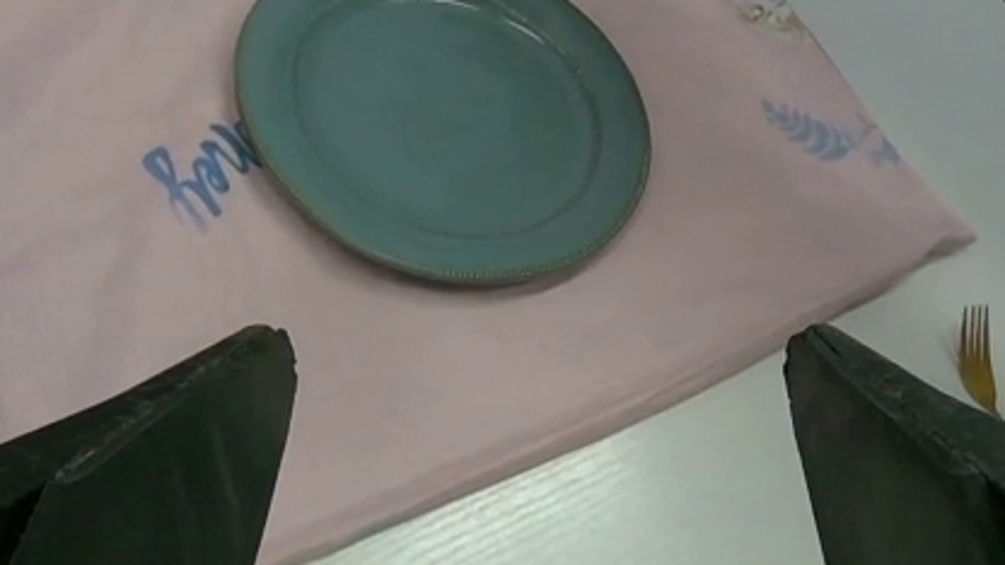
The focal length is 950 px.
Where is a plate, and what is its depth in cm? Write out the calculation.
Location: (438, 109)
Edges: (240, 45), (645, 180)
Size in pixels = √((645 - 240)² + (180 - 45)²) = 427 px
Physical size ≈ 21.8 cm
Depth = focal length · physical size / size in pixels = 950 · 21.8 / 427 = 48.5 cm
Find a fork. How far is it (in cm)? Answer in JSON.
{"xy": [974, 363], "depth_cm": 55.4}
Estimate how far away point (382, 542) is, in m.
0.38
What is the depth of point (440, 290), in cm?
44.5
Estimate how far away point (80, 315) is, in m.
0.38
